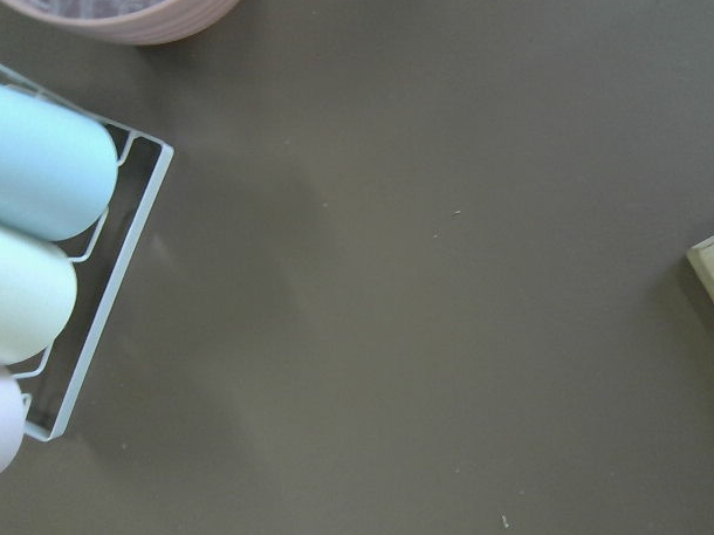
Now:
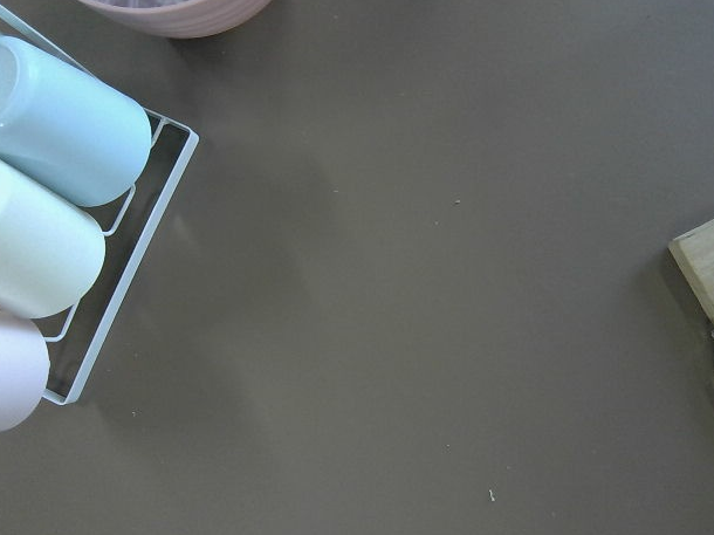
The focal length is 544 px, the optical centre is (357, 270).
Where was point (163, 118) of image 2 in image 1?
[132, 132]
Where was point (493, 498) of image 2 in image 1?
[506, 524]
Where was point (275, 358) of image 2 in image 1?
[267, 386]
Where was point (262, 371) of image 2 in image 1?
[254, 400]
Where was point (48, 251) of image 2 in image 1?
[9, 299]
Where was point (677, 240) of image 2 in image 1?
[696, 249]
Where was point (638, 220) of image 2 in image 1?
[653, 226]
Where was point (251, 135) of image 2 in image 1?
[230, 145]
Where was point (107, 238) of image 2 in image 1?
[80, 266]
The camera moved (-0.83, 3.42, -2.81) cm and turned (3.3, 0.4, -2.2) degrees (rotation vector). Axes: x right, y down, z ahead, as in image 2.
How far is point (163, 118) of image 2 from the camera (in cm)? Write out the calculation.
Same point in image 1: (132, 132)
Lens distortion: small
Without the rotation = (132, 132) rotated by (-3.3, -0.4, 2.2) degrees = (135, 156)
Parallax in y = 156 − 118 = 38 px
Pixels from centre = 156 − 270 = -114 px
Depth = (focal length × move down − pixels from centre × move ahead) ÷ parallax = (544 × 3.42 − (-114) × (-2.81)) ÷ 38 = (1860.48 − 320.34) ÷ 38 = 1540.14 ÷ 38 = 40.5 cm
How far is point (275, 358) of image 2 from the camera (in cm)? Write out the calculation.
Same point in image 1: (267, 386)
Lens distortion: small
Without the rotation = (267, 386) rotated by (-3.3, -0.4, 2.2) degrees = (257, 416)
Parallax in y = 416 − 358 = 58 px
Pixels from centre = 416 − 270 = 146 px
Depth = (focal length × move down − pixels from centre × move ahead) ÷ parallax = (544 × 3.42 − 146 × (-2.81)) ÷ 58 = (1860.48 − (-410.26)) ÷ 58 = 2270.74 ÷ 58 = 39.2 cm
